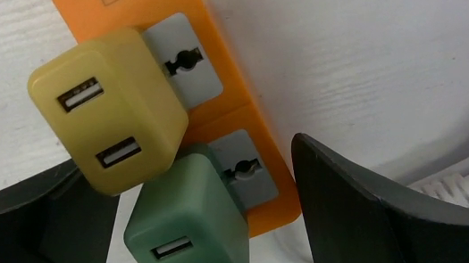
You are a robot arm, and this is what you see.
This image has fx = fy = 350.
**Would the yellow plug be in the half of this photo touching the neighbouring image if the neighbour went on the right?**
no

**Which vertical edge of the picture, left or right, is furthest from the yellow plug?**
right

